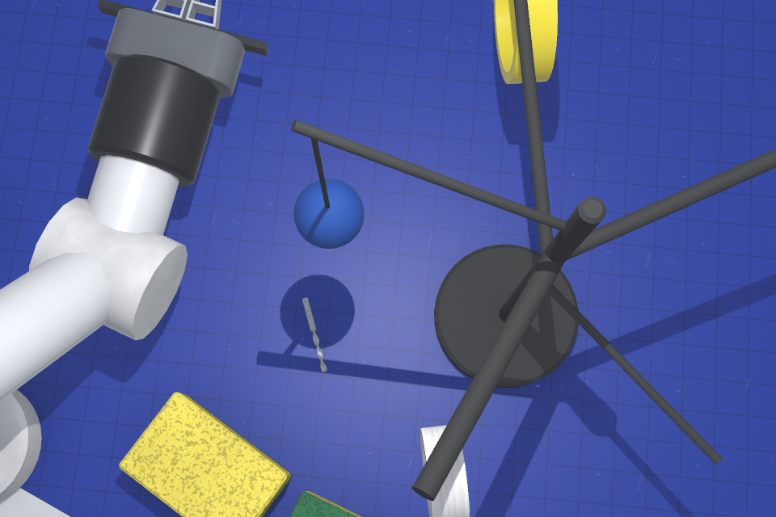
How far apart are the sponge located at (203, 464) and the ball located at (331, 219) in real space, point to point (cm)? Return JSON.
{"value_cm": 23.7}

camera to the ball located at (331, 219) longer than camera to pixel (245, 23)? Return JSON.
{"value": false}

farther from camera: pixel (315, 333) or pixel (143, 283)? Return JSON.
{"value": "pixel (315, 333)"}

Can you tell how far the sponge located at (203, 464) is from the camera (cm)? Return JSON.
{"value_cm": 66.8}

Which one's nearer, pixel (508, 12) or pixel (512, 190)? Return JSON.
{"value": "pixel (508, 12)"}

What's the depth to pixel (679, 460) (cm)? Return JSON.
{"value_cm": 70.9}

